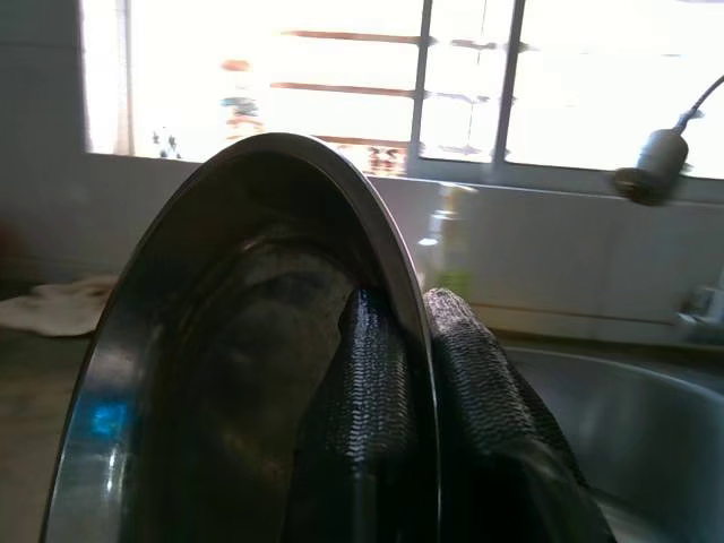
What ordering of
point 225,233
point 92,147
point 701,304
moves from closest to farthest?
point 225,233, point 701,304, point 92,147

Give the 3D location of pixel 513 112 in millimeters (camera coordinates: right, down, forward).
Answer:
(210, -214, 652)

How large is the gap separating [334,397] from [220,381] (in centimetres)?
12.8

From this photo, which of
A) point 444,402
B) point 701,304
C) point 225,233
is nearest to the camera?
point 444,402

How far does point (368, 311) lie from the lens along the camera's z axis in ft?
0.268

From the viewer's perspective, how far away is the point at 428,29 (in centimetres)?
64.5

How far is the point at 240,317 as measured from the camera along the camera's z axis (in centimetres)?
17.8

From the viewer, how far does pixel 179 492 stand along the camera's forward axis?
0.174 meters

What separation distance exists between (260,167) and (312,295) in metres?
0.044

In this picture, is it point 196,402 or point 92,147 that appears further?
point 92,147

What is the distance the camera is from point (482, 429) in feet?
0.198

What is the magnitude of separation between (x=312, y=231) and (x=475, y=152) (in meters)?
0.548

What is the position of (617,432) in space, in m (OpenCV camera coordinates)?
(0.284, 0.190, 0.516)

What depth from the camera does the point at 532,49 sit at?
64.1 centimetres

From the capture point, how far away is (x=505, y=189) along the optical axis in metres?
0.579

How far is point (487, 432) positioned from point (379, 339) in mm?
22

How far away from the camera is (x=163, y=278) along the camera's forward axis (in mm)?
191

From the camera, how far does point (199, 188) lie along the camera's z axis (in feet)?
0.541

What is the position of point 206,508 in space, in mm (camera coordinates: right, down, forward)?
(-57, 88, 164)

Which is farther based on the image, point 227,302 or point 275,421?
point 227,302

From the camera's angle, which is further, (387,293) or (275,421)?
(275,421)

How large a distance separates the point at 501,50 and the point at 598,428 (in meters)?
0.505
